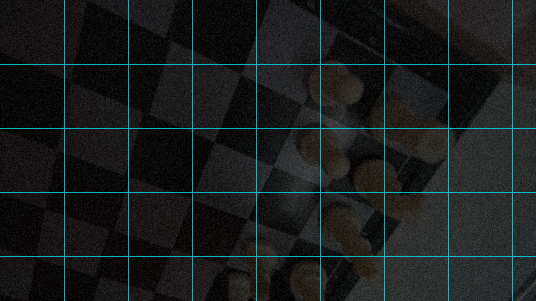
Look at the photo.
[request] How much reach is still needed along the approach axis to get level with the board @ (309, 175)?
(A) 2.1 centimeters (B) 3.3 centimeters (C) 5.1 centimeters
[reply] B
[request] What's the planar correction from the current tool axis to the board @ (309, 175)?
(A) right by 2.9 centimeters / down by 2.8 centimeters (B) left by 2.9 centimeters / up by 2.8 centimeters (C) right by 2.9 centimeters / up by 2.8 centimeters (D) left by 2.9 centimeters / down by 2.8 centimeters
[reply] C
